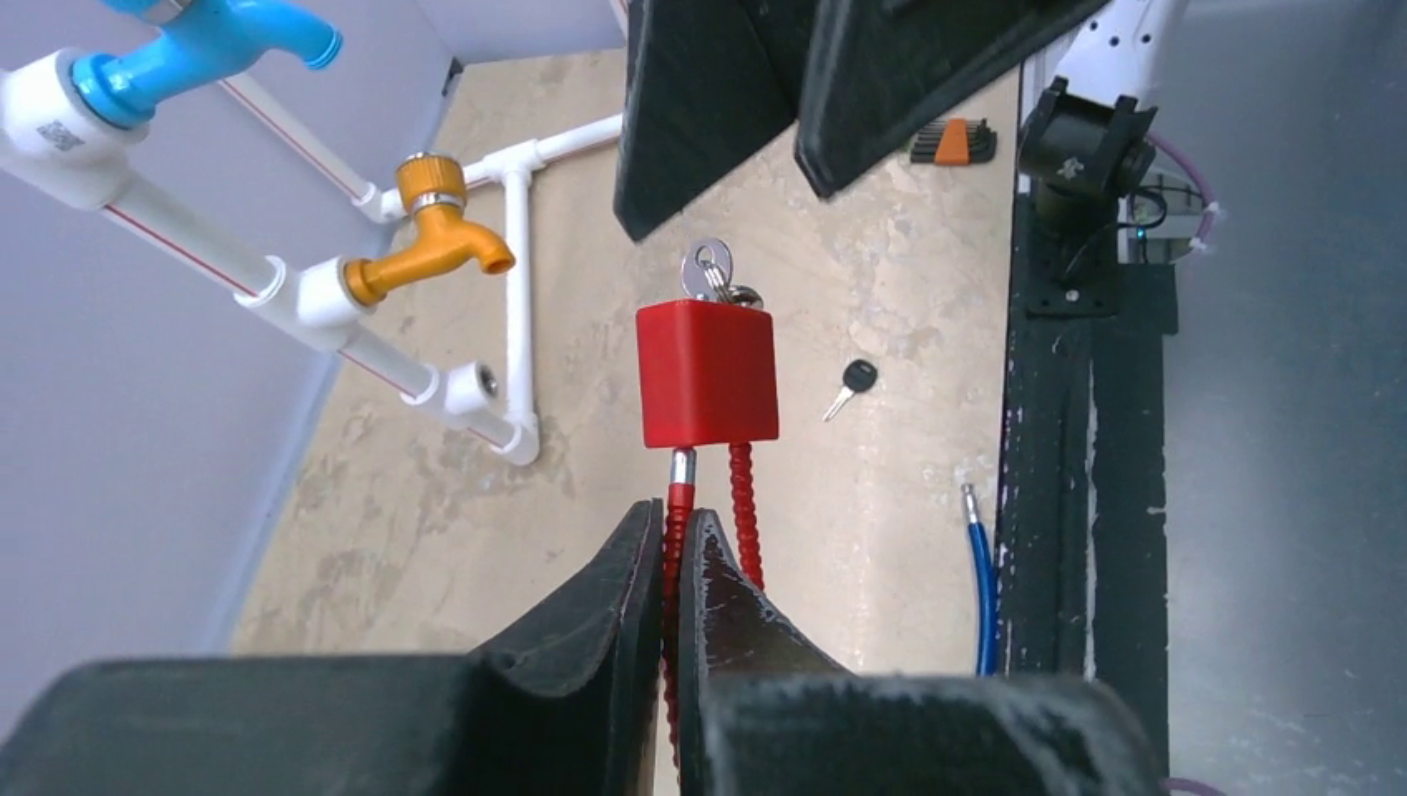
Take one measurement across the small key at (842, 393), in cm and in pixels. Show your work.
Actual size ≈ 5.5 cm
Edge pixels: (827, 409), (871, 365)
Size in the image = sqrt((871 - 827)^2 + (409 - 365)^2) = 62 px
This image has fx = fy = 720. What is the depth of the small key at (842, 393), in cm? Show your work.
Depth = focal length * actual size / size in the image = 720 * 5.5 / 62 = 63.9 cm
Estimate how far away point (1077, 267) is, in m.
0.585
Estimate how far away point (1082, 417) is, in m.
0.555
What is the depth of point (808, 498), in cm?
59.8
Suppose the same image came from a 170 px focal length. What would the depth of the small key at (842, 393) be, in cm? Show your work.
Depth = focal length * actual size / size in the image = 170 * 5.5 / 62 = 15.1 cm
